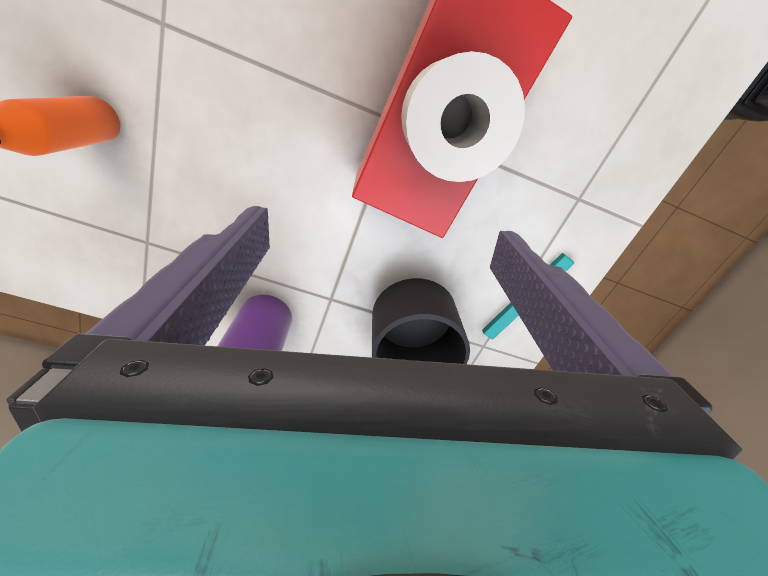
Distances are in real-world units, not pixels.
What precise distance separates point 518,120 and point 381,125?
4.08 inches

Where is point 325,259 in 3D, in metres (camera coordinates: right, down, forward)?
(-0.070, -0.034, 0.431)

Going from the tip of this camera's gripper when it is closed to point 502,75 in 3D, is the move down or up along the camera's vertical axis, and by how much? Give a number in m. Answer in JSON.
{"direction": "up", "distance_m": 0.101}

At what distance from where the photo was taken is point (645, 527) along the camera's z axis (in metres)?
0.053

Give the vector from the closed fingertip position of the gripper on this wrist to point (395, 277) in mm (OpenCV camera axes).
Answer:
(14, 15, 238)

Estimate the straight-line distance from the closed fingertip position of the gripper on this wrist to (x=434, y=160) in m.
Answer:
0.077

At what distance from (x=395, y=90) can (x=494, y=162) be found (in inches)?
4.09

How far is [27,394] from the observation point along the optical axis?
7.4cm

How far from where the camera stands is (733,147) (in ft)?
3.569

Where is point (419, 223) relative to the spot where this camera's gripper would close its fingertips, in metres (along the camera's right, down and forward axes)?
(0.031, -0.029, 0.111)

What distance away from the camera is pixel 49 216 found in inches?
15.69

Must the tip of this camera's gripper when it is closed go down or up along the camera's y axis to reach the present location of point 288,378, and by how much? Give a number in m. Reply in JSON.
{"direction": "down", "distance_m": 0.046}

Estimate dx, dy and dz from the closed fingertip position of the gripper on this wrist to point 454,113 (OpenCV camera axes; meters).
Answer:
(0.054, -0.105, 0.069)

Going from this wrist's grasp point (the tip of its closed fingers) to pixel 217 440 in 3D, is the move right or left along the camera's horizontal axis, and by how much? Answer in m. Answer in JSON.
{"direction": "left", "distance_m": 0.027}

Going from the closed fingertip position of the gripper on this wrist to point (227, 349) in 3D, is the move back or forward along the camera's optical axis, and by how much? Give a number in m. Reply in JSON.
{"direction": "back", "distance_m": 0.129}

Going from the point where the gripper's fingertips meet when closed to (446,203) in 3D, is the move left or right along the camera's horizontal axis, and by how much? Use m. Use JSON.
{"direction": "right", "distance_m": 0.054}

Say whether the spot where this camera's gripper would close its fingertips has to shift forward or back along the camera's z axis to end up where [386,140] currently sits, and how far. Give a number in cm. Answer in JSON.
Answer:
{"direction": "forward", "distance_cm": 7.7}

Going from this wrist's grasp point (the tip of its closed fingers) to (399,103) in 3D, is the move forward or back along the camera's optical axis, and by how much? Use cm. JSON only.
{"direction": "forward", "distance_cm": 6.5}

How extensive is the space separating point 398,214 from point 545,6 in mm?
173

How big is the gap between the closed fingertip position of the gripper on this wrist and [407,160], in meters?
0.115
